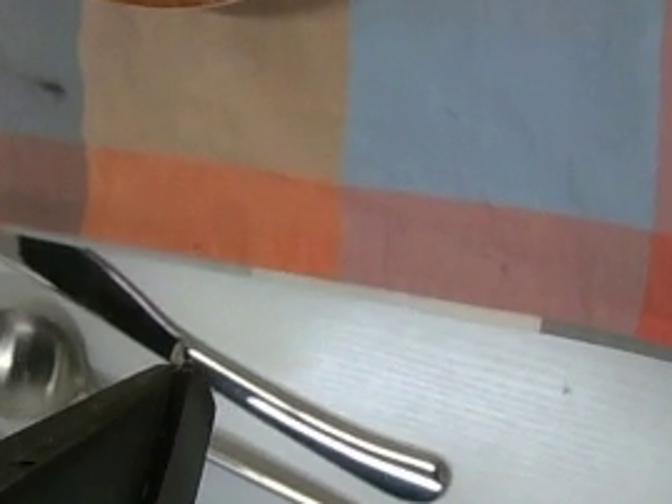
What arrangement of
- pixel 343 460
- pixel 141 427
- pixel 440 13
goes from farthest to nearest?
1. pixel 343 460
2. pixel 440 13
3. pixel 141 427

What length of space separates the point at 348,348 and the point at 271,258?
0.042 m

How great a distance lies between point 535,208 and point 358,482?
0.422ft

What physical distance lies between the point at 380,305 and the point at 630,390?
9.1 cm

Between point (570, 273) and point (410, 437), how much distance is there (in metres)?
0.091

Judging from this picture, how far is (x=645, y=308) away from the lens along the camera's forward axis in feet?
0.953

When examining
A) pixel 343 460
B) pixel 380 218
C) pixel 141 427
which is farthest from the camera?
pixel 343 460

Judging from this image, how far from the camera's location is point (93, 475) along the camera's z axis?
0.401 ft

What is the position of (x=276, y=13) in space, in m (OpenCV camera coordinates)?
(-0.019, -0.078, 0.331)

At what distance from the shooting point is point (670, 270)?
0.285 meters

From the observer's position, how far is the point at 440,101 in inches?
12.26

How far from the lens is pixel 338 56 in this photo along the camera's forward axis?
1.063ft

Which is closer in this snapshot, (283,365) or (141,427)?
(141,427)

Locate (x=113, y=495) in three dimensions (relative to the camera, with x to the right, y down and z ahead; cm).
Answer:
(-2.7, 3.0, 12.8)

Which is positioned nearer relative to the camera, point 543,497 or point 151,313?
point 543,497

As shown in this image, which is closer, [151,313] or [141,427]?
[141,427]

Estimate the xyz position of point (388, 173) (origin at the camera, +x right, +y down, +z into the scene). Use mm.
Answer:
(18, -26, 324)

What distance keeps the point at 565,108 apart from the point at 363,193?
7.4 cm

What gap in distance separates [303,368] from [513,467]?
0.085 metres

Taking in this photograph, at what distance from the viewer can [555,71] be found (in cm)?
29.2

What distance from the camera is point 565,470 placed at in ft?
1.070

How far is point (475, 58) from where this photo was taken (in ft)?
0.995

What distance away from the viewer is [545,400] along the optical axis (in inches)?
12.74
